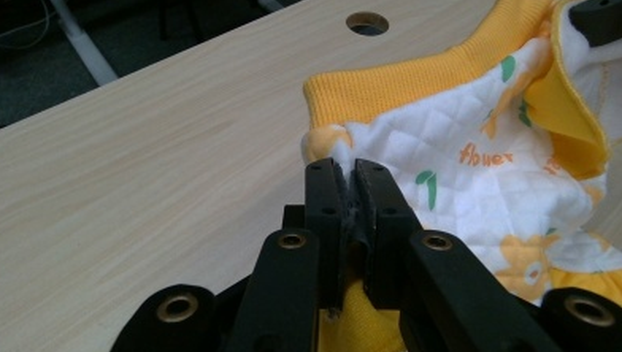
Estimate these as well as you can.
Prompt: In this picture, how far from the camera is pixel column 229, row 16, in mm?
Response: 1467 mm.

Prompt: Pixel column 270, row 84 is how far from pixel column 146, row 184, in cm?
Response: 14.4 cm.

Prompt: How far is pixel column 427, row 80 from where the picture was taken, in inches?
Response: 4.6 in.

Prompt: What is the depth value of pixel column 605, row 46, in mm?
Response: 141 mm.

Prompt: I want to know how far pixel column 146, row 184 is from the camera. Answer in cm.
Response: 26.3 cm.

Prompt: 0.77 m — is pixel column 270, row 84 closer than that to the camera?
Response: Yep.

